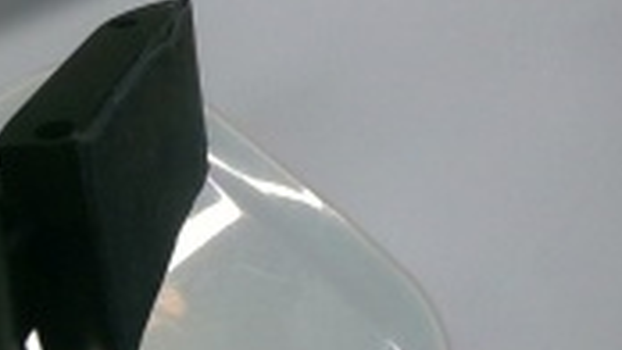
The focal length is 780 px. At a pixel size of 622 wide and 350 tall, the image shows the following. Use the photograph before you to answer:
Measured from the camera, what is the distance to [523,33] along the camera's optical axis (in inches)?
11.75

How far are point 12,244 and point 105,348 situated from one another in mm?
15

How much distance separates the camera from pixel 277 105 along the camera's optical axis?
0.873 feet

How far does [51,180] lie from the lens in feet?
0.25

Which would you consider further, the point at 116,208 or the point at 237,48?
the point at 237,48

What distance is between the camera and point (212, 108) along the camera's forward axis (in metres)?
0.26

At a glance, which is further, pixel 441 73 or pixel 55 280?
pixel 441 73

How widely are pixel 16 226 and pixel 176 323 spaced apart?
0.503 ft

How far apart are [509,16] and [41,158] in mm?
256

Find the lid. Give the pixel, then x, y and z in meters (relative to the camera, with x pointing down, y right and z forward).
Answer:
(302, 344), at (0.048, -0.002, 0.232)

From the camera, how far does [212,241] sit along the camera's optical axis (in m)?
0.24

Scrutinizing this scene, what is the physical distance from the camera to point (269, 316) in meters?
0.23

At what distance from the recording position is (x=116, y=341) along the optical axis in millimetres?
85

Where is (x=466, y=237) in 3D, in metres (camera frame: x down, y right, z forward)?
(0.020, 0.051, 0.256)

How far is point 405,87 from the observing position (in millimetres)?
278

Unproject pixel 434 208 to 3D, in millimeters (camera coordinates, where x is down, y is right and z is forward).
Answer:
(11, 41, 259)

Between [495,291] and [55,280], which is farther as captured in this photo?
[495,291]

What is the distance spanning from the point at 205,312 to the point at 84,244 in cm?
15.5
